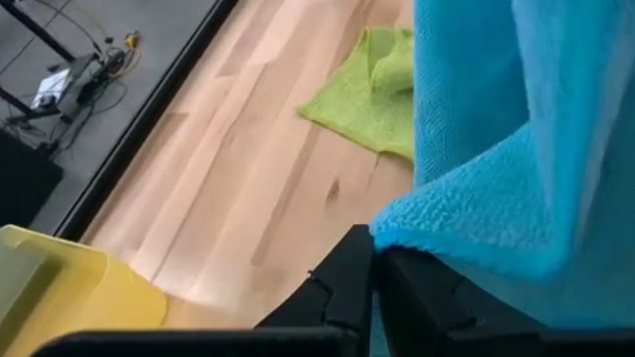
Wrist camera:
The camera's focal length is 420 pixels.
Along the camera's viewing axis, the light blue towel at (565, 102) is nine centimetres out.
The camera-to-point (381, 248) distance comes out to nine centimetres.
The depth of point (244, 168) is thirty-eight centimetres.
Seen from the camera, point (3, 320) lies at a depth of thirty-eight centimetres.
